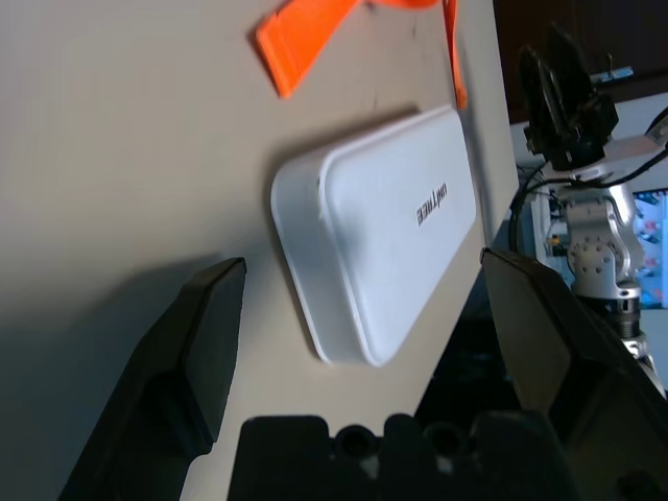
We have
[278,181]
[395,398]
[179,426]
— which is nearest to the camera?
[179,426]

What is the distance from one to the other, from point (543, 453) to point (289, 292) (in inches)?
4.48

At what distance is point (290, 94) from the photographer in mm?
163

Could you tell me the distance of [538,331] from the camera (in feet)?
0.292

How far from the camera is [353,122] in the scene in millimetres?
213

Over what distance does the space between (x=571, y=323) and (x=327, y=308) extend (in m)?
0.095

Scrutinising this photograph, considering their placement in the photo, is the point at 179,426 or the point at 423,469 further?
the point at 179,426

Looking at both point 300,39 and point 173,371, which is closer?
point 173,371

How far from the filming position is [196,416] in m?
0.083

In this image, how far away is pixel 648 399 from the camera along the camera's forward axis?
65mm

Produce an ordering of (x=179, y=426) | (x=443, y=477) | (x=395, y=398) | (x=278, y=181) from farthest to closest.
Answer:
(x=395, y=398)
(x=278, y=181)
(x=179, y=426)
(x=443, y=477)

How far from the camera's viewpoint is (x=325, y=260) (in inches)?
6.00

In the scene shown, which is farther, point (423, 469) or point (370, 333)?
point (370, 333)

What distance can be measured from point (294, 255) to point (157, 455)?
0.093 metres

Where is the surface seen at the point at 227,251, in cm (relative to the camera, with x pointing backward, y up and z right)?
(-13.3, 0.1, -3.5)

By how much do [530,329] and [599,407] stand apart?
0.075ft

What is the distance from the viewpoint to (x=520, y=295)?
0.099 m

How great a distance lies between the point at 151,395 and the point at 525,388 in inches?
3.12

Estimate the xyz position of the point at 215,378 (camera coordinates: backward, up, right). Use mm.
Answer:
(-94, -29, -28)

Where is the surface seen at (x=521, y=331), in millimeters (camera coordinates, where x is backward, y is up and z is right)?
(-98, -19, 44)

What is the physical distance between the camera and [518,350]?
0.098m

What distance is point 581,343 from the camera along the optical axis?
7.7 cm
